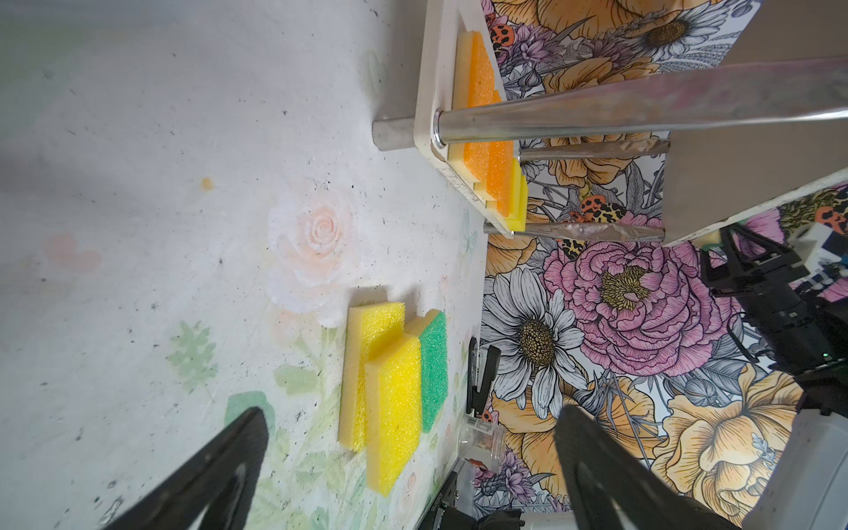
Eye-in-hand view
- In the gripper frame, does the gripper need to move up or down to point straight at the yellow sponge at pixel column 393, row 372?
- Down
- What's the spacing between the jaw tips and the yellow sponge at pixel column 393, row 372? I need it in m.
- Around 0.17 m
